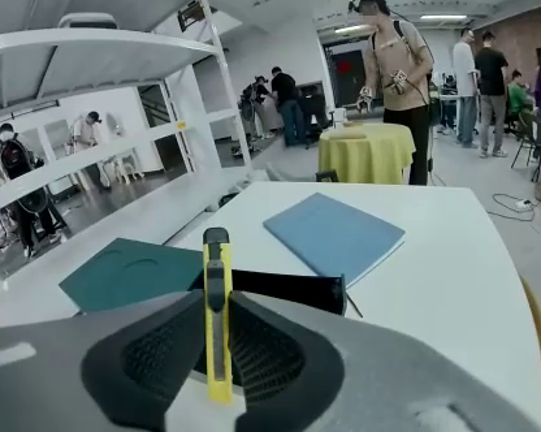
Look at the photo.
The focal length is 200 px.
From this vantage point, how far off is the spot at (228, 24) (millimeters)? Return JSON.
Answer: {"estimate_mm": 2581}
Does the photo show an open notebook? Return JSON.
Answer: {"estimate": false}
